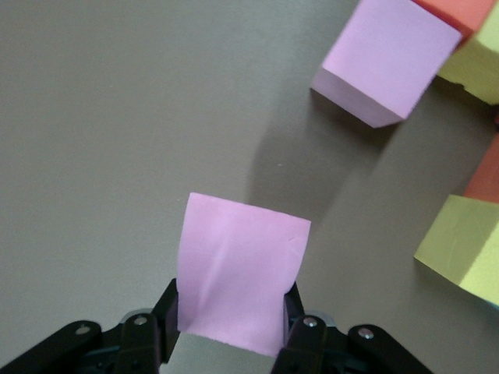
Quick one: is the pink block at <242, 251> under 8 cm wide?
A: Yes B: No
A
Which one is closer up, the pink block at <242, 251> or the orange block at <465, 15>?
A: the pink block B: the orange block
A
